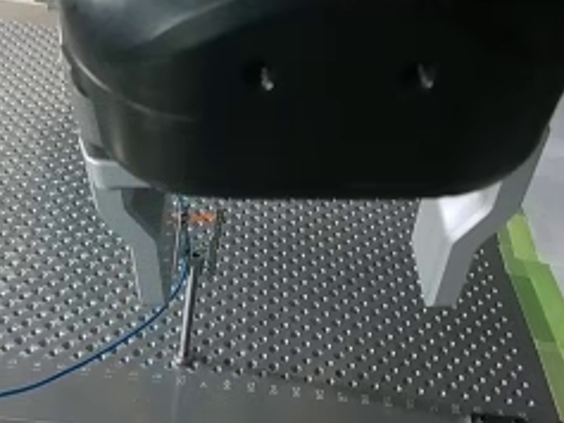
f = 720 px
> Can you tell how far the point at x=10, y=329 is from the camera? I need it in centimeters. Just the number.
61.1
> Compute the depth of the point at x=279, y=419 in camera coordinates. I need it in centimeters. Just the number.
58.6
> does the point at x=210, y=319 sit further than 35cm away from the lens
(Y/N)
Y
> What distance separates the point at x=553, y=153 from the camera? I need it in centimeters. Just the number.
99.9
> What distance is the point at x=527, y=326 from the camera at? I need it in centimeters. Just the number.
72.2
